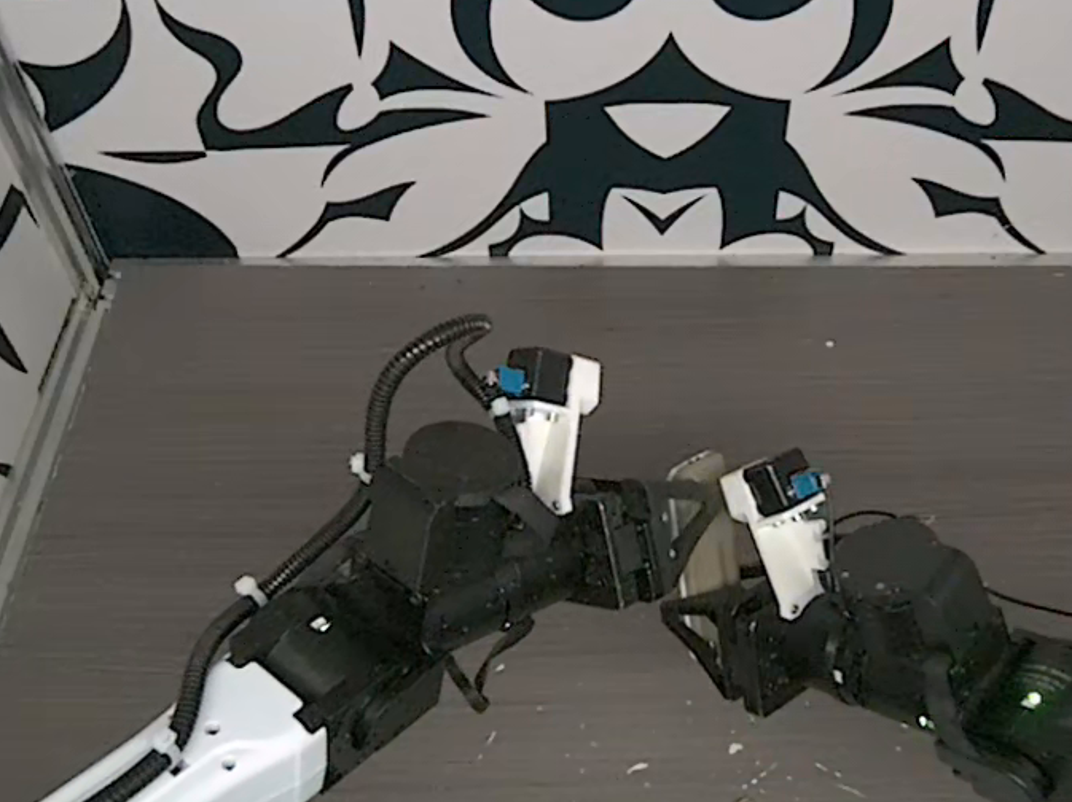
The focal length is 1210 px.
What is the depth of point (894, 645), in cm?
61.8
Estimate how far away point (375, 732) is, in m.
0.560
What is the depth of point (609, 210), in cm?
122.4
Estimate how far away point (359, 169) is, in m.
1.183
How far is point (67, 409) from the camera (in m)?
1.164
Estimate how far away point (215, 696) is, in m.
0.531
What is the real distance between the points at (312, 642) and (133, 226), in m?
0.808
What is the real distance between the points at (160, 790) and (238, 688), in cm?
6.0
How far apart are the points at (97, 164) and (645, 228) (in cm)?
54.1
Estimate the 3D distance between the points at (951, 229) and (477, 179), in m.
0.488
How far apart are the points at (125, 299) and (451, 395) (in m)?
0.692
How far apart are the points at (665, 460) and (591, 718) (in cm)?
27.8
